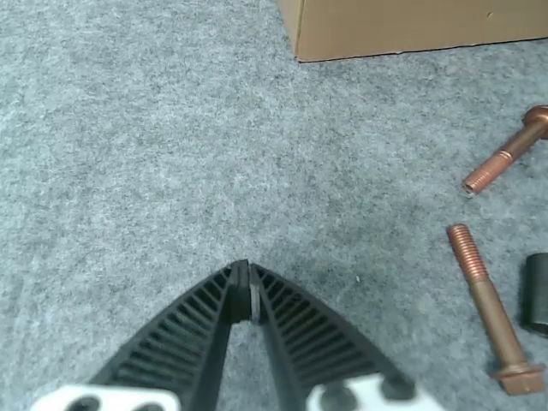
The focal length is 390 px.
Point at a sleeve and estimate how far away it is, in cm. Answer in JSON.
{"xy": [538, 290], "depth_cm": 16.9}
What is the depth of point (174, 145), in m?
0.208
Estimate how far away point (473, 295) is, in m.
0.175
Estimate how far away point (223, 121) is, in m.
0.217
